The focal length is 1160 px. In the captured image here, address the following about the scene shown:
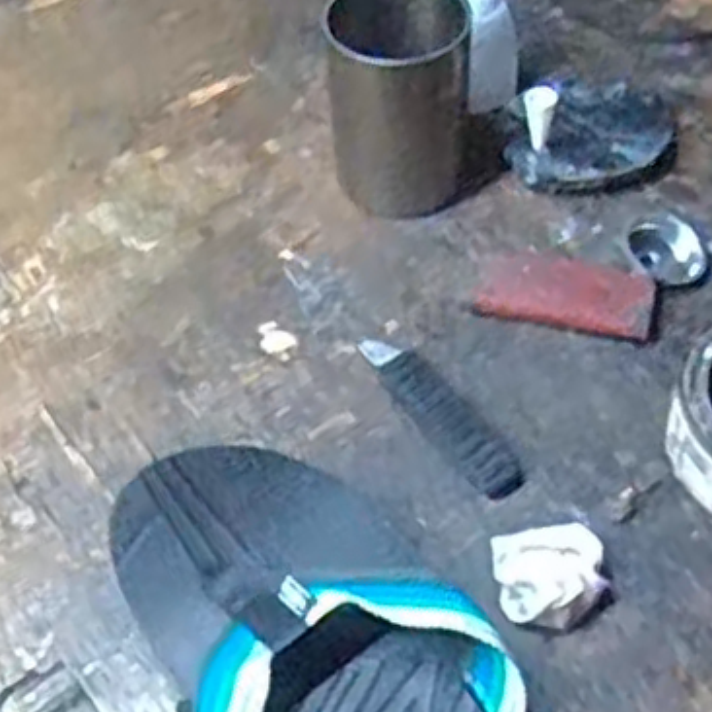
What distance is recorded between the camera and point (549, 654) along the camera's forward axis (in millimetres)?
491

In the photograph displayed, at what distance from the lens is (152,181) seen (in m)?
0.691

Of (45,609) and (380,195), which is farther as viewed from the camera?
(380,195)

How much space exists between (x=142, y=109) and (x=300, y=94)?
0.101m

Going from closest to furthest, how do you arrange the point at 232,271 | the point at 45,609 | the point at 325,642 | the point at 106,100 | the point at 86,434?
the point at 325,642 → the point at 45,609 → the point at 86,434 → the point at 232,271 → the point at 106,100

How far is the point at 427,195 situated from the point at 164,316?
0.159 metres

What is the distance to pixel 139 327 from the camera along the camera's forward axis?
617 mm

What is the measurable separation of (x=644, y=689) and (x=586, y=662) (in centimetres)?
2.6

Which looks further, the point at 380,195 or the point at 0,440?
the point at 380,195

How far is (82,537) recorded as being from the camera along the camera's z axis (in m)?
0.539

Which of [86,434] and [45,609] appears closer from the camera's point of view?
[45,609]

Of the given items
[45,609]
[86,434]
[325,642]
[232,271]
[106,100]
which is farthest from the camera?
[106,100]

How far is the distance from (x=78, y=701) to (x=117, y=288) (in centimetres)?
23.4

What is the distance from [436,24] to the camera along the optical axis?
611 mm

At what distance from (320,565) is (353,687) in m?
0.063

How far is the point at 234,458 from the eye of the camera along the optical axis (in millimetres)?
512

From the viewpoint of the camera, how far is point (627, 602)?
50.0 cm

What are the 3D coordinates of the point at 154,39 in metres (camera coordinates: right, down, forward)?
(-0.136, -0.213, 0.784)

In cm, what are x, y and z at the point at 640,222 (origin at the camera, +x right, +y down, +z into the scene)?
(15.5, -7.3, 63.3)

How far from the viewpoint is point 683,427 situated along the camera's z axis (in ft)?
1.686

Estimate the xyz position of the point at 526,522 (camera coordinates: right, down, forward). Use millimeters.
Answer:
(77, 75, 528)

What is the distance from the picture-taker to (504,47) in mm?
678

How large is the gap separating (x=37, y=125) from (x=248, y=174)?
0.488ft
